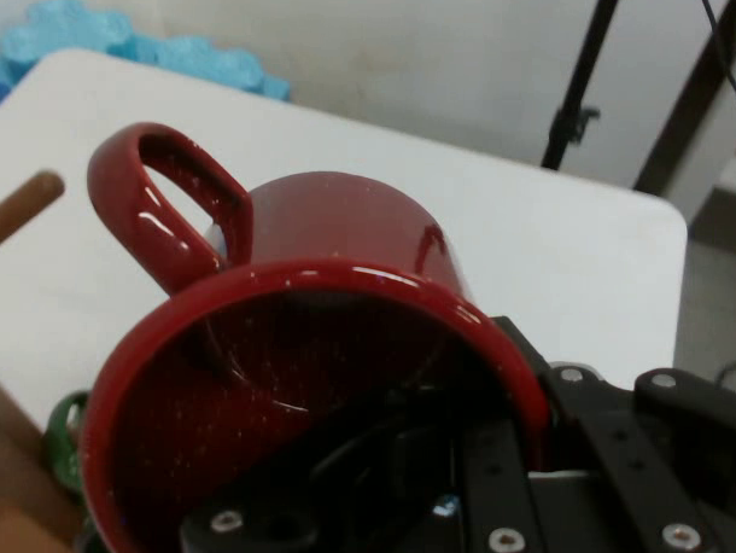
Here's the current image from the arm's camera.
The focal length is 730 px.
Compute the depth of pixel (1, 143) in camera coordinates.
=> 61.9cm
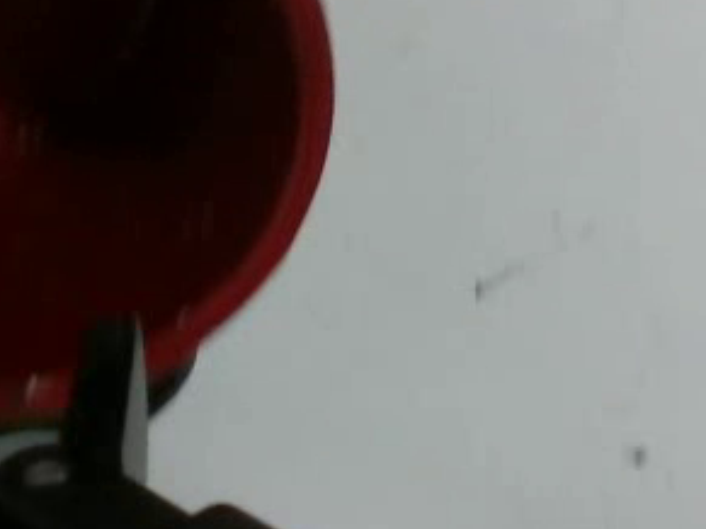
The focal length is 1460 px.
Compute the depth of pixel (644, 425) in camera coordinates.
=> 47.0cm
